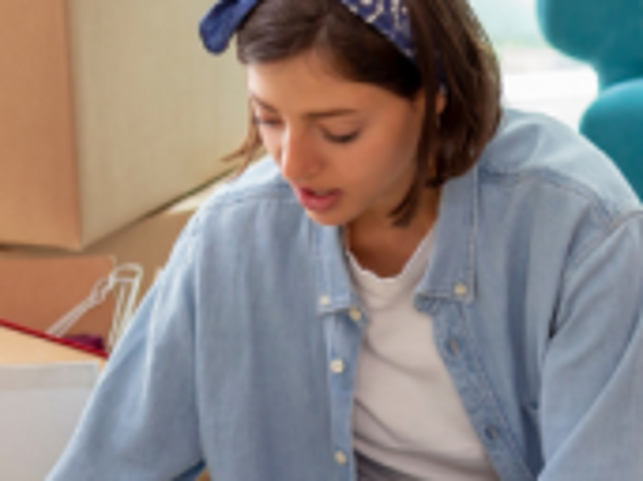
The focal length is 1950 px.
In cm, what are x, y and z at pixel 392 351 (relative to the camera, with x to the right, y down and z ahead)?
(5, 8, 136)

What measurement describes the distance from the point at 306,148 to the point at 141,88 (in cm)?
67

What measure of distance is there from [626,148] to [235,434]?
0.77 meters

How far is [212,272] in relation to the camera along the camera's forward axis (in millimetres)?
1346

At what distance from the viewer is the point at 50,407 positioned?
151cm

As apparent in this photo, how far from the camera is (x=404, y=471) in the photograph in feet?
4.52

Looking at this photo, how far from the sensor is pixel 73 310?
1.76m

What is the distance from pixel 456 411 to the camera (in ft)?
4.44

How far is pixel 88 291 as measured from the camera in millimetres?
1767

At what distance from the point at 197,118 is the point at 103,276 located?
321mm

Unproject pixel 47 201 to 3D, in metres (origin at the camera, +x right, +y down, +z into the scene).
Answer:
(-0.24, -0.03, 1.81)

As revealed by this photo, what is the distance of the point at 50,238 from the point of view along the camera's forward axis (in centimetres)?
182

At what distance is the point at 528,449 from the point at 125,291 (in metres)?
0.54

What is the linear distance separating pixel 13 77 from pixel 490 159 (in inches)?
23.2

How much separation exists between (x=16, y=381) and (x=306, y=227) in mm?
290

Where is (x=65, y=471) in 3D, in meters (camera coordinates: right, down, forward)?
(-0.17, 0.16, 1.36)

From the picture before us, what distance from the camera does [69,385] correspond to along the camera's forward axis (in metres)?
1.50

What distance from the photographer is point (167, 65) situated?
1938 mm
